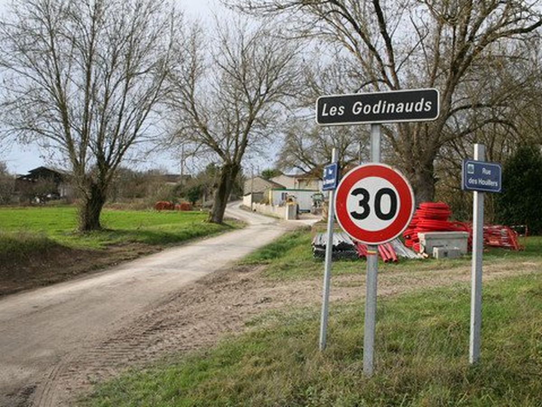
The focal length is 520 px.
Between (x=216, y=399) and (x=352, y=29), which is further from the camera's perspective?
(x=352, y=29)

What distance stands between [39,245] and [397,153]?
1460 cm

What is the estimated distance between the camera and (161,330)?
7062 mm

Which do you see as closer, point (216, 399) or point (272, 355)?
point (216, 399)

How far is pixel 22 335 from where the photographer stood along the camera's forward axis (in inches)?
271

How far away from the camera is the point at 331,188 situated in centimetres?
539

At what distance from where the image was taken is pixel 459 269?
40.4 ft

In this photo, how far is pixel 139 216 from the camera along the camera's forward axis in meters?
42.7

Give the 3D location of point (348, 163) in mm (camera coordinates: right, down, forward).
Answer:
(6372, -3325, 42500)

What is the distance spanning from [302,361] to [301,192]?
237ft

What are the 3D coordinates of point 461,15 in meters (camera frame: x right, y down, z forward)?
(5.93, -5.85, 16.06)

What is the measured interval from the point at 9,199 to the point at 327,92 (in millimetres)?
52310

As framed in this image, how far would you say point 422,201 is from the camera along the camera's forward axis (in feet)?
68.2

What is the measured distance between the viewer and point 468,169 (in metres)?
4.53

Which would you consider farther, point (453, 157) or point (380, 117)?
point (453, 157)

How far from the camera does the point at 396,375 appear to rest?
4.08 metres

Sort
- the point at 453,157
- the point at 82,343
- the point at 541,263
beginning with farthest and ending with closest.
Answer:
the point at 453,157 → the point at 541,263 → the point at 82,343

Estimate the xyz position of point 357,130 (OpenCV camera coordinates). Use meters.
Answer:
(4.52, -3.79, 26.98)

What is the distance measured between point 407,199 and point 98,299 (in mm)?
7213

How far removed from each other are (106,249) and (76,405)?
13.7 meters

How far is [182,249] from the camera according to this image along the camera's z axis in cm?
1920

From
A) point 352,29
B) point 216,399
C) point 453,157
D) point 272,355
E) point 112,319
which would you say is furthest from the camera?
point 453,157

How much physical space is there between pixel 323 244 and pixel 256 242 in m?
8.46
